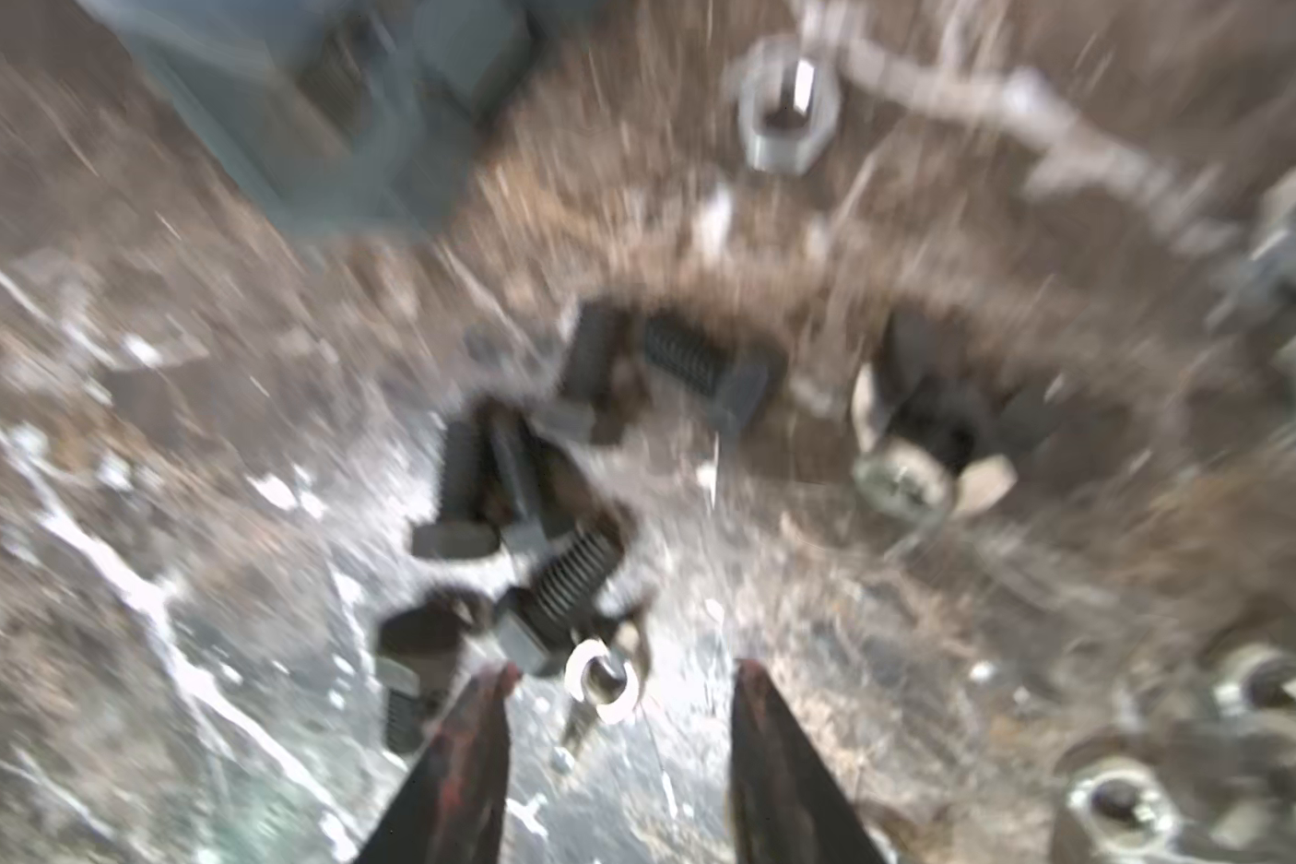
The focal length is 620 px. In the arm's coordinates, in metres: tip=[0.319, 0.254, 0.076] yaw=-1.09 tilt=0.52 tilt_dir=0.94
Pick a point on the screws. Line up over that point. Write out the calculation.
Screws: pixel (566, 580)
Where the gripper would land: (681, 563)
Error right in the picture ≈ -0.026 m
Error up in the picture ≈ -0.002 m
Picture right, in the arm's axes = (cos(yaw), sin(yaw)) = (cos(-1.09), sin(-1.09)) = (0.462, -0.887)
Picture up, in the arm's axes = (-sin(yaw), cos(yaw)) = (0.887, 0.462)
Move = error right · picture right + error up · picture up = -0.026 · (0.462, -0.887) + (-0.002) · (0.887, 0.462) = (-0.014, 0.022) m
New position = tip + move = (0.319, 0.254) + (-0.014, 0.022) = (0.305, 0.276) m
Distance to move = √((-0.014)² + 0.022²) = 0.026 m
Already lined up (within 0.02 m)? 0.026 ≥ 0.02, so no
